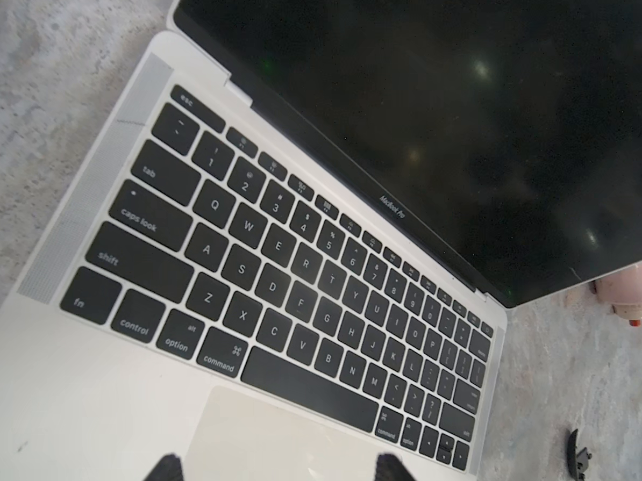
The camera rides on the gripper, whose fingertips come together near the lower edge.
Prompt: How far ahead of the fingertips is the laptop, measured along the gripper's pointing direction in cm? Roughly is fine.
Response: Around 13 centimetres to go.

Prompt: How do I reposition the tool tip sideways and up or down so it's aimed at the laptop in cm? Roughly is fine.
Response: Just 6 centimetres right and 6 centimetres up.

